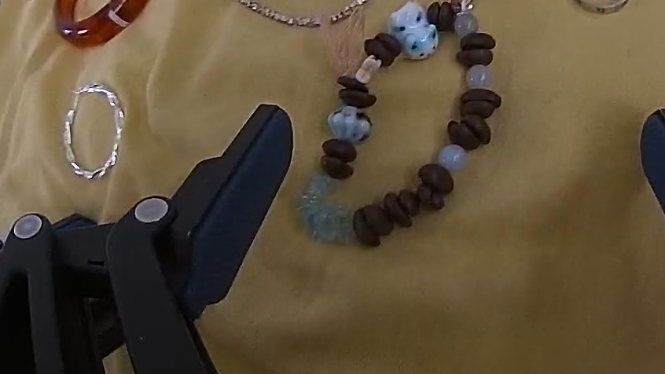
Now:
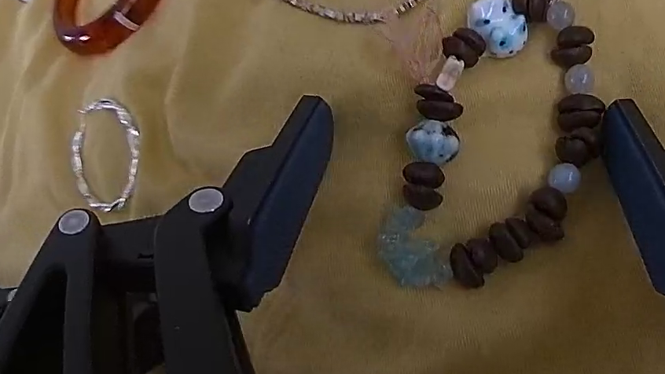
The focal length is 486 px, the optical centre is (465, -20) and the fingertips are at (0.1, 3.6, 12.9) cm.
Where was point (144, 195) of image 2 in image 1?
[123, 166]
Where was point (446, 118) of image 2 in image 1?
[362, 105]
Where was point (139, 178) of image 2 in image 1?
[120, 152]
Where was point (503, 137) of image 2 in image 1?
[410, 123]
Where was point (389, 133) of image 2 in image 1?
[317, 115]
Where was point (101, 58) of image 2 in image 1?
[94, 49]
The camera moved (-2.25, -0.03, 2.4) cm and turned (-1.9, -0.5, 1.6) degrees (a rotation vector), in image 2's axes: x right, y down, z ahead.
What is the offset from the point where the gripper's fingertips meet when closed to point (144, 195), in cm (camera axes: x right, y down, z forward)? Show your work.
Match in image 1: (123, 166)
Lens distortion: too large to triangulate
Depth by eye ~ 11.1 cm
Right of the camera ~ -9.6 cm
Down from the camera ~ 6.4 cm
Offset = (right, down, depth) - fingertips = (-9.6, 6.4, 11.1) - (0.1, 3.6, 12.9) = (-9.7, 2.8, -1.8) cm
Between the fingers? no
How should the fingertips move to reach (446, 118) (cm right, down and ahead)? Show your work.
Match in image 1: (362, 105)
Lens distortion: small
Corrected for the turn = (362, 105) rotated by (1.9, 0.5, -1.6) degrees = (370, 90)
Shift in x = 370 - 446 = -76 px
Pixels from centre = 370 - 465 = -95 px
Depth = (focal length * move right - pixels from centre * move ahead) / shift = (486 * (-2.25) - (-95) * 2.4) / (-76) = (-1093.5 - (-228)) / (-76) = -865.5 / (-76) = 11.4 cm
Right of the camera = (x - centre x) * depth / focal length = (446 - 465) * 11.4 / 486 = -0.4 cm
Down from the camera = (y - centre y) * depth / focal length = (118 - (-20)) * 11.4 / 486 = 3.2 cm
Offset = (right, down, depth) - fingertips = (-0.4, 3.2, 11.4) - (0.1, 3.6, 12.9) = (-0.5, -0.4, -1.5) cm
Between the fingers? yes
